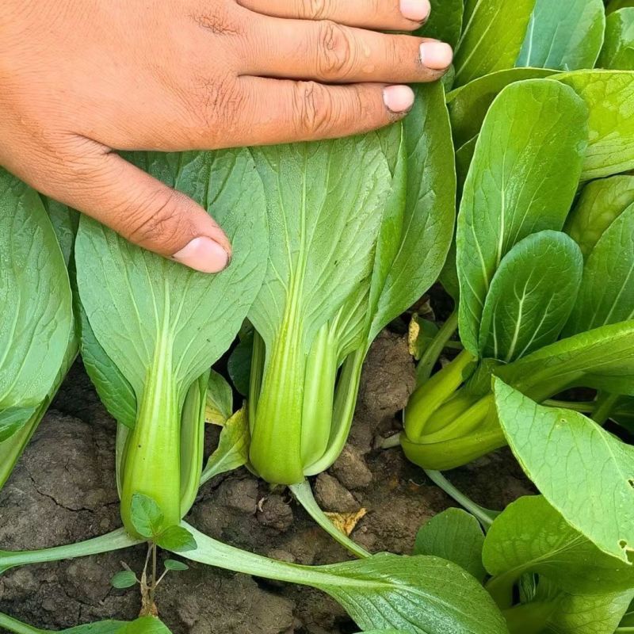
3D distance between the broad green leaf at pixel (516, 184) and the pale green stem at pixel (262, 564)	17.1 cm.
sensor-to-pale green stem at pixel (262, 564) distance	41.2 cm.
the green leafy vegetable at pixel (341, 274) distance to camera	41.4 cm.
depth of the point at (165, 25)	38.4 cm.
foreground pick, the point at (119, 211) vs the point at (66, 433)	The point at (119, 211).
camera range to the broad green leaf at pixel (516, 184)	39.2 cm.
